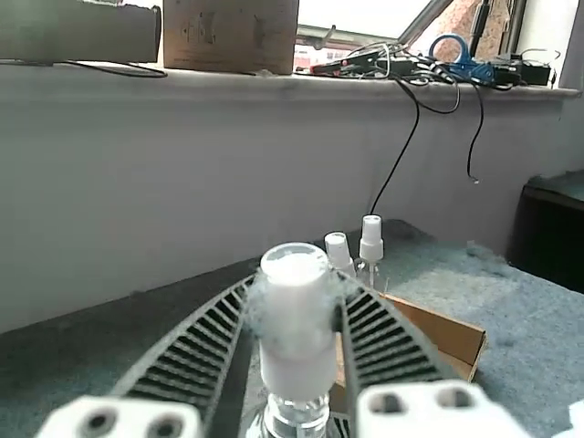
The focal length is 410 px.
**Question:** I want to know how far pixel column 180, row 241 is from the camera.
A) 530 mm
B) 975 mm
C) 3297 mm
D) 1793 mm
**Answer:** A

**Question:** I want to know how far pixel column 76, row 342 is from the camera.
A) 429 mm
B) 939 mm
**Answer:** A

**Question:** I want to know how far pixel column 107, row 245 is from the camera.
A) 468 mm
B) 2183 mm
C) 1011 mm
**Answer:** A

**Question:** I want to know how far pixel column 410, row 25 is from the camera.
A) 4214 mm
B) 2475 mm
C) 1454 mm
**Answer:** C

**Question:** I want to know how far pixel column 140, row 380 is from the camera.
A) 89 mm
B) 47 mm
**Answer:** A

